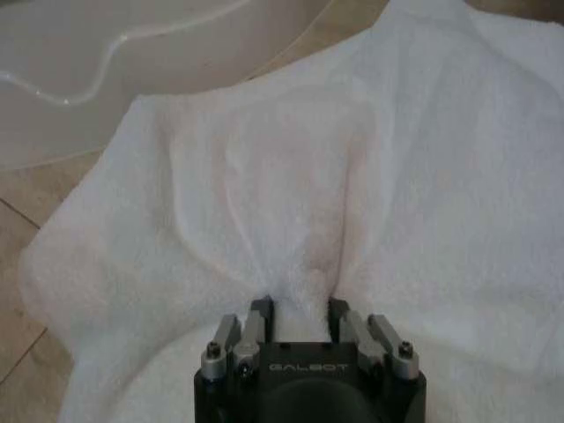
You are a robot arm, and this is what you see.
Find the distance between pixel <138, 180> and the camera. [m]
Approx. 0.304 meters.

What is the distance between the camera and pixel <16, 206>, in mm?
Approx. 383 millimeters.

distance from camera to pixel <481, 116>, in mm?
Approx. 284 millimeters.

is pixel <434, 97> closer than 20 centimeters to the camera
Nope.

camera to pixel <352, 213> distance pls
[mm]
Approx. 287 millimeters.

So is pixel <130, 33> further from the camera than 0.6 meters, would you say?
Nope.

